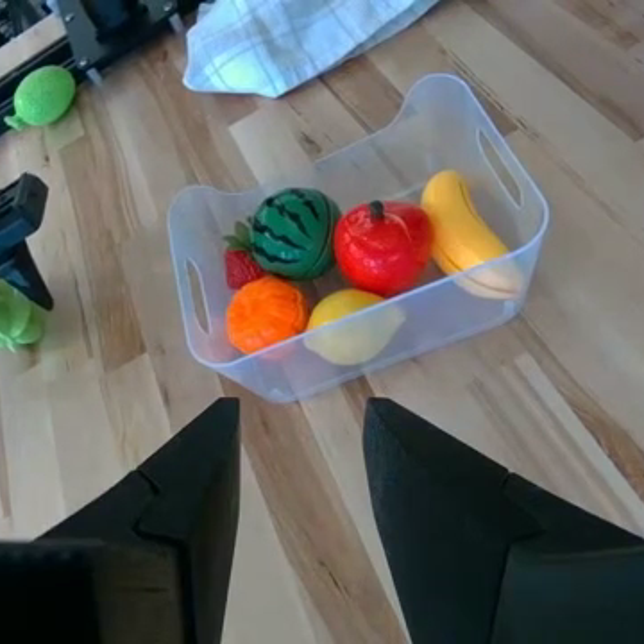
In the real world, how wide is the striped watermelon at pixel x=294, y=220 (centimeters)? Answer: Maybe 5 centimeters.
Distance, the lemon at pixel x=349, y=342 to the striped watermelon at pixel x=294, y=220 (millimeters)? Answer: Around 89 millimeters.
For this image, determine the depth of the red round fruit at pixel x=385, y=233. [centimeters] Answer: 33 centimeters.
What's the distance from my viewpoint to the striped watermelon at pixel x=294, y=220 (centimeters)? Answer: The camera is 35 centimeters from the striped watermelon at pixel x=294, y=220.
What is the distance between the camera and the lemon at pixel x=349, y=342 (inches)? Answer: Depth: 12 inches.
